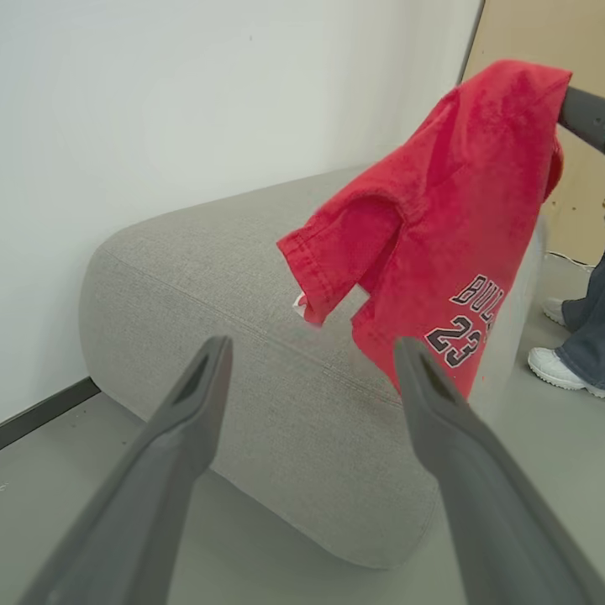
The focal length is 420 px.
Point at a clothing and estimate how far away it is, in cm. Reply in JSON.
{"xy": [419, 234], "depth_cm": 26.6}
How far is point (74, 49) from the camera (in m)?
0.486
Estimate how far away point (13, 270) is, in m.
0.534
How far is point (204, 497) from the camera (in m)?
0.610
